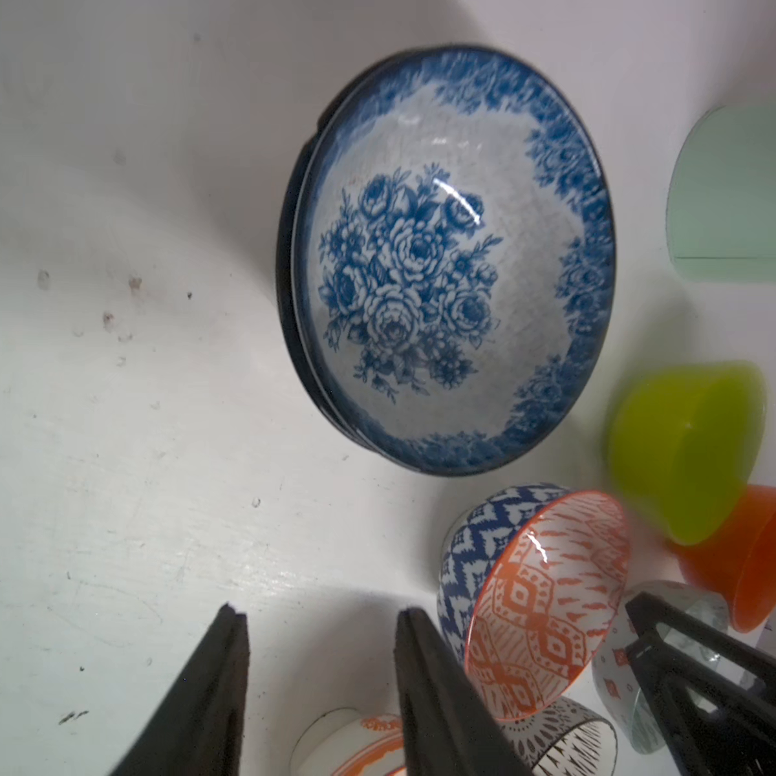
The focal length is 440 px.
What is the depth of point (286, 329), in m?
0.121
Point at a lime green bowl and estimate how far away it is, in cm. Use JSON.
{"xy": [684, 408], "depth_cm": 24.9}
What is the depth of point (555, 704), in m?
0.259
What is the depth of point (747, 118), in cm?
25.1
